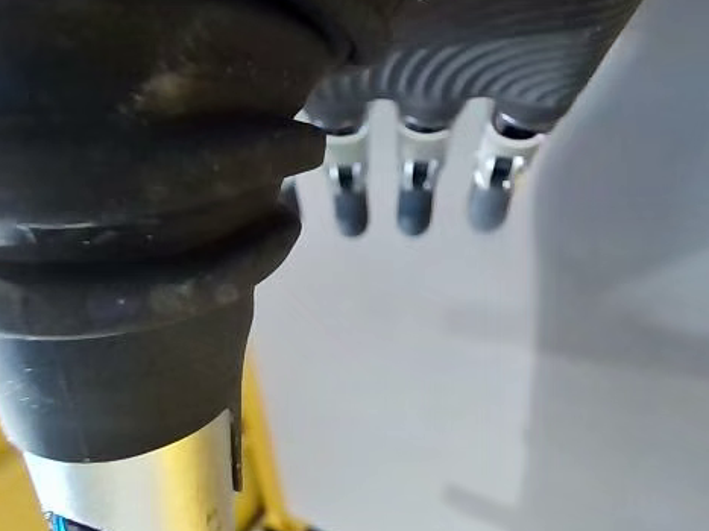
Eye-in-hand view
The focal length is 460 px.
(1) whether point (x=175, y=472) is farther from the viewer than point (x=52, y=161)
Write 1 for yes and 0 for no.
Solution: 1
(2) Say the depth of point (x=255, y=26). [millimetres] A rough figure will do. Just the number.
Solution: 53
(3) camera to point (x=466, y=65) distance pls
[millimetres] A rough figure will do. Just the number.
Solution: 96
(4) How far is point (x=536, y=93) from me, looking through this camera? [millimetres] A rough figure will do. Just the number.
Solution: 110
(5) From this vantage point, how far off is point (x=207, y=387)? [millimetres] A rough figure will do. Just the number.
Solution: 71
(6) Let me know the depth of point (x=501, y=194). [millimetres] A rough figure will do. Just the number.
Solution: 182
(7) Can you estimate how far point (x=466, y=65) is from point (x=207, y=387)? [millimetres] A rough figure will do. Just the number.
Solution: 79
(8) distance from point (x=501, y=194) to point (x=52, y=161)? [millimetres] A rough figure will do. Just the number.
Solution: 162
